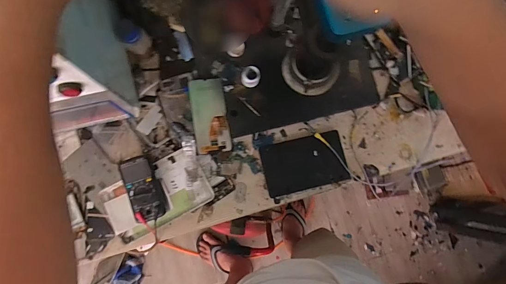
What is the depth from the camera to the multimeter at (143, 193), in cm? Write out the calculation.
Edges: (134, 157), (154, 219)
Physical span across the view ≈ 13.1 cm
Span in the image = sqrt((154 - 134)^2 + (219 - 157)^2) = 65 px
Focal length ≈ 320 px
Distance from the camera = focal length * physical span / span in the image = 320 * 13.1 / 65 = 64.5 cm
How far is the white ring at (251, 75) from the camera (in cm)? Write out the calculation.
Edges: (250, 65), (250, 88)
Physical span across the view ≈ 4.7 cm
Span in the image = 88 - 65 = 23 px
Distance from the camera = focal length * physical span / span in the image = 320 * 4.7 / 23 = 65.4 cm
